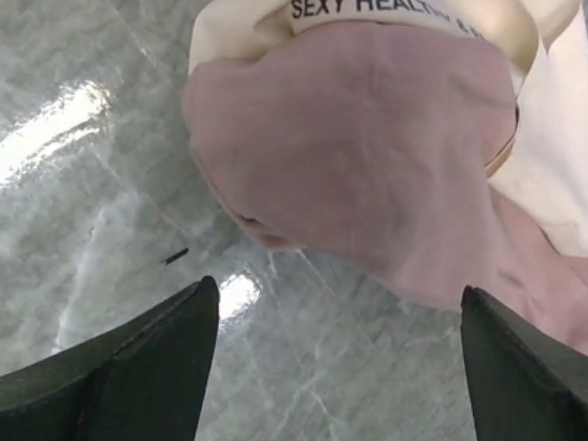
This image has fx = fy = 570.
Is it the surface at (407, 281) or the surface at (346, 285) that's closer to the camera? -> the surface at (407, 281)
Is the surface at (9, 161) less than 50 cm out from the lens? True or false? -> true
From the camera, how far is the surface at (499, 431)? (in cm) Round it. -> 11 cm
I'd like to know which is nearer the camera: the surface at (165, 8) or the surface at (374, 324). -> the surface at (165, 8)
